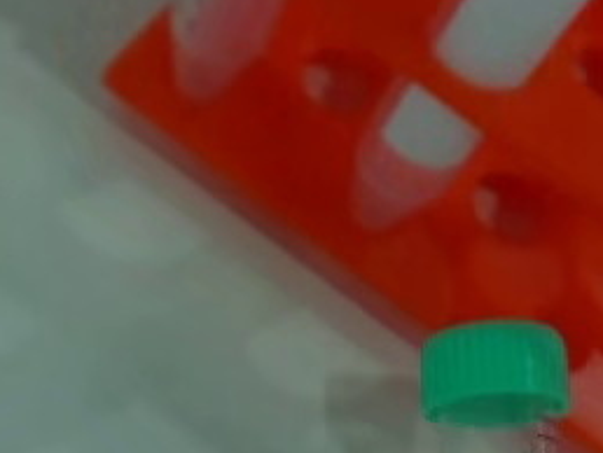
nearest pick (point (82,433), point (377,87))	Point (82,433).
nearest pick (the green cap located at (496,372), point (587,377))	The green cap located at (496,372).
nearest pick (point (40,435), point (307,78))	Point (40,435).
